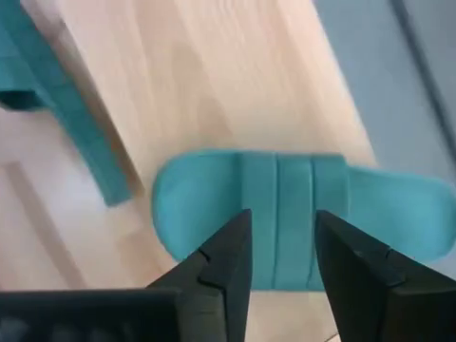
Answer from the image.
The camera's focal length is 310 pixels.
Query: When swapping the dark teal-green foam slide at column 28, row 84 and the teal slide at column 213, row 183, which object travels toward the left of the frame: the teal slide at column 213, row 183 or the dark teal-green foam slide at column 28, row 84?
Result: the teal slide
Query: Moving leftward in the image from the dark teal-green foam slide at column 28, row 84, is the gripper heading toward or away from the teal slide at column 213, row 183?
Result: away from
